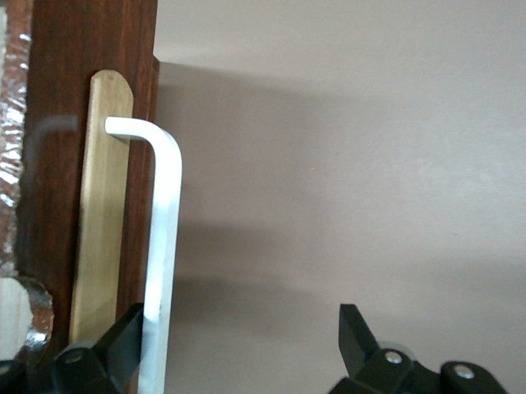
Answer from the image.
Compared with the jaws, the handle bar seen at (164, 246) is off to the left.
